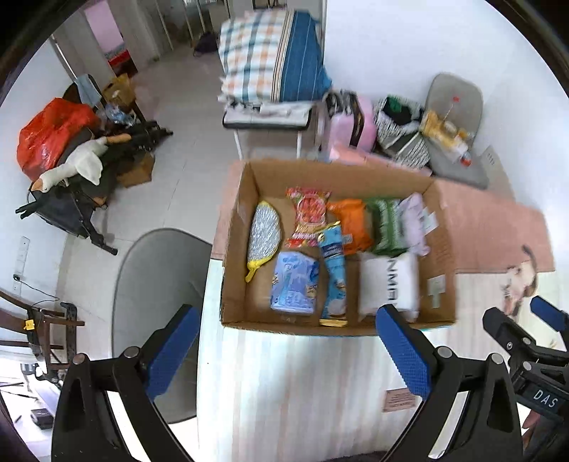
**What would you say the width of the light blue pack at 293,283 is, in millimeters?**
It measures about 73 millimeters.

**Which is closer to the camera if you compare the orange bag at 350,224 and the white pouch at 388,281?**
The white pouch, by the look of it.

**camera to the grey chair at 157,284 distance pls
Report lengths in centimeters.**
31.2 centimeters or so.

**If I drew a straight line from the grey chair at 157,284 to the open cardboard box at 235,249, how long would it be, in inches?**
Around 6.0 inches, point to point.

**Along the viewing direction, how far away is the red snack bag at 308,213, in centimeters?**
It's roughly 36.8 centimeters from the lens.

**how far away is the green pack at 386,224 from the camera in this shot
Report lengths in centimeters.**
I'd say 34.6 centimeters.

